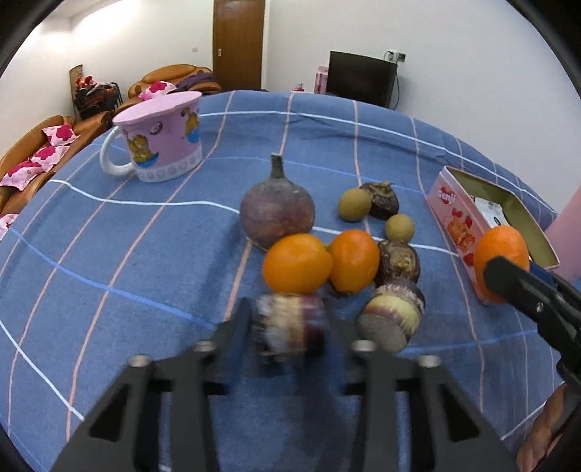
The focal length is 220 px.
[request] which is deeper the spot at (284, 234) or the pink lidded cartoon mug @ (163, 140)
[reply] The pink lidded cartoon mug @ (163, 140).
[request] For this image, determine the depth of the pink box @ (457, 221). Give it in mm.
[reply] 170mm.
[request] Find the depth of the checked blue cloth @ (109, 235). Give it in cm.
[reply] 15.0cm.
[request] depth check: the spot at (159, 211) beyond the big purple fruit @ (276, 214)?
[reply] Yes.
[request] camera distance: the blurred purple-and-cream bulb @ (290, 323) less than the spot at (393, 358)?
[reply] No.
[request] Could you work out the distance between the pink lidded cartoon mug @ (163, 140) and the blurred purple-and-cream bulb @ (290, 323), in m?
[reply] 0.199m.
